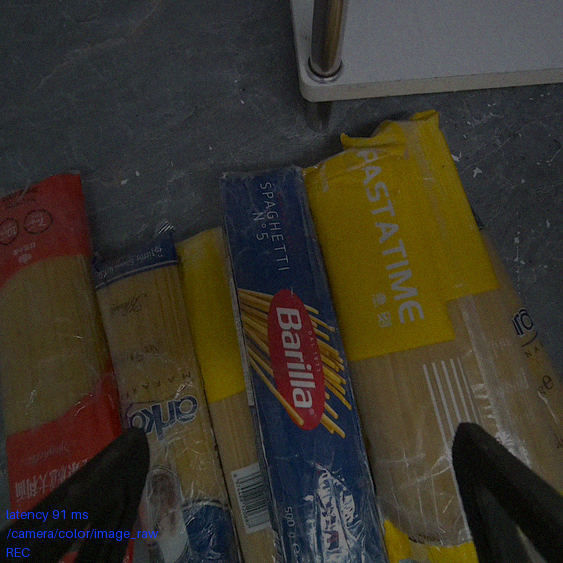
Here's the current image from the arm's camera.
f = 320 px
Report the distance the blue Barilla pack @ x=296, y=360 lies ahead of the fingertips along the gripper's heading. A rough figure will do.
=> around 10 cm
